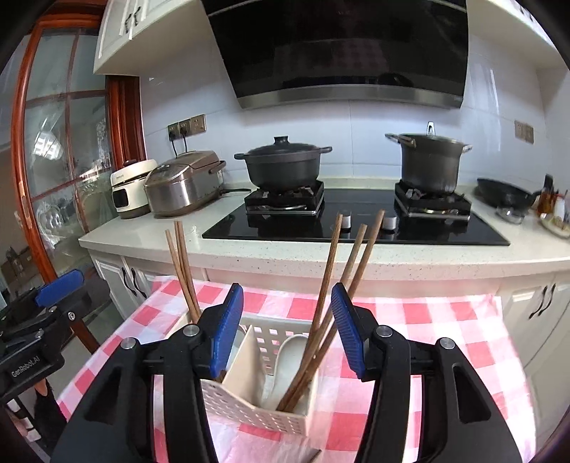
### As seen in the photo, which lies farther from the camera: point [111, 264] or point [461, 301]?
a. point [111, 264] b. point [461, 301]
a. point [111, 264]

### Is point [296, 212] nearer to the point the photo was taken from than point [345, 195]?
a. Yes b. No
a. Yes

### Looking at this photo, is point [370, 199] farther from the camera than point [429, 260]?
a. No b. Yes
b. Yes

